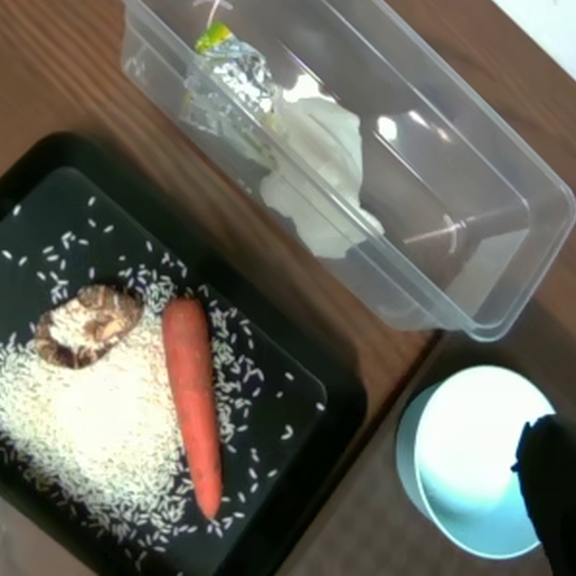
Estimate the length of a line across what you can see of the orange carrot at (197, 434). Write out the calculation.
Physical size ~ 13.5 cm
Edges: (181, 298), (208, 516)
Size in the image = sqrt((208 - 181)**2 + (516 - 298)**2) = 220 px
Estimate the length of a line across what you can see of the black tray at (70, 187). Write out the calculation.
Physical size ~ 19.7 cm
Edges: (15, 504), (218, 257)
Size in the image = sqrt((218 - 15)**2 + (504 - 257)**2) = 320 px
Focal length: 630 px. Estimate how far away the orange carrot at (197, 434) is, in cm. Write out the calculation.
Distance from the camera = focal length * physical size / size in the image = 630 * 13.5 / 220 = 38.7 cm
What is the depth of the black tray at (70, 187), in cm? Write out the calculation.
Distance from the camera = focal length * physical size / size in the image = 630 * 19.7 / 320 = 38.8 cm
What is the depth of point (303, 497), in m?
0.408
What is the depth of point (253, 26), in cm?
48.5
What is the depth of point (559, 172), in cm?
54.8
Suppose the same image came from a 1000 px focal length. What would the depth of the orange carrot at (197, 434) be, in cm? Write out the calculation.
Distance from the camera = focal length * physical size / size in the image = 1000 * 13.5 / 220 = 61.4 cm
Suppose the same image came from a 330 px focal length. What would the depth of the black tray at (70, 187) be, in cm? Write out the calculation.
Distance from the camera = focal length * physical size / size in the image = 330 * 19.7 / 320 = 20.3 cm
